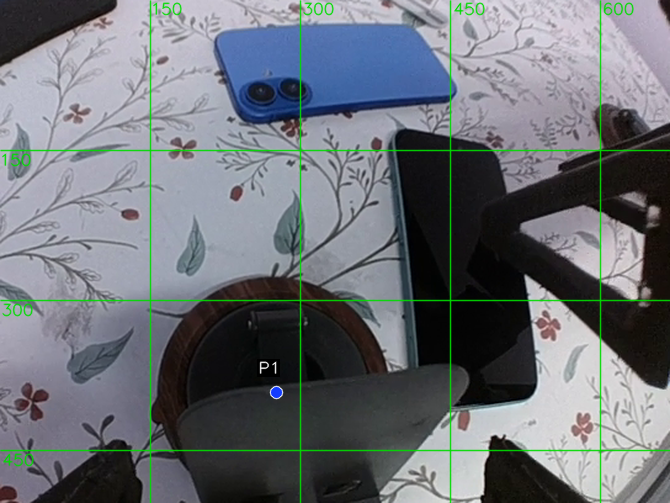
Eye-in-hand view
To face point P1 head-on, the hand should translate 0.6 centimetres to the left and 3.1 centimetres up.
